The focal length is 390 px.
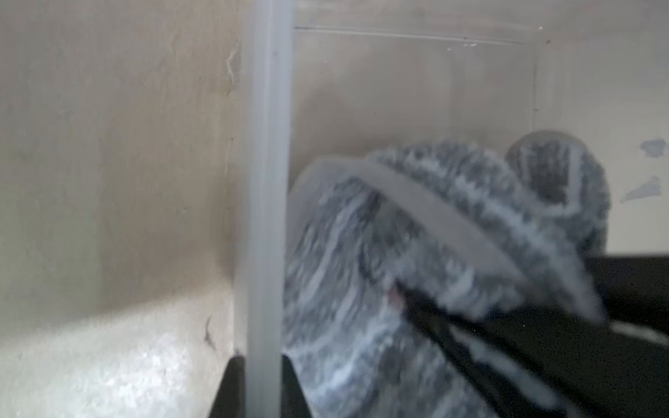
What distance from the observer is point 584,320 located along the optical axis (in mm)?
104

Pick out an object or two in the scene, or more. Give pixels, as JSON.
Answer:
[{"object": "grey striped cloth", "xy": [386, 269]}, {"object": "clear lunch box", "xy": [269, 51]}]

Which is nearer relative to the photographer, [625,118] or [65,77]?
[65,77]

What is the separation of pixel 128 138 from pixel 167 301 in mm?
50

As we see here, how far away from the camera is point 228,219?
0.128m

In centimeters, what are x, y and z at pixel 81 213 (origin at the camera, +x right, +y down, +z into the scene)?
(-7.6, 0.2, 10.8)

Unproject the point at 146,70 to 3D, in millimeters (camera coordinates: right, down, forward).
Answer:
(-57, -39, 107)

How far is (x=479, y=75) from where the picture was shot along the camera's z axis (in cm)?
15.7

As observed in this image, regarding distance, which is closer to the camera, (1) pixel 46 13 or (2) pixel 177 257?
(1) pixel 46 13

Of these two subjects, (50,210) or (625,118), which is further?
(625,118)

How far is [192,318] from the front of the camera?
129mm

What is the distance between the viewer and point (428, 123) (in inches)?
5.98

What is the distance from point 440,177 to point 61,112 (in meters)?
0.108

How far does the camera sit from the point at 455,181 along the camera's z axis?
0.362ft

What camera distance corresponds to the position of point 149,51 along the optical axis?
4.20 inches

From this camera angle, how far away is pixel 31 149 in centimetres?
9.9

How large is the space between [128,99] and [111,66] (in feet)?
0.033

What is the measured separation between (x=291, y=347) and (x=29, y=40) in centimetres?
11.0
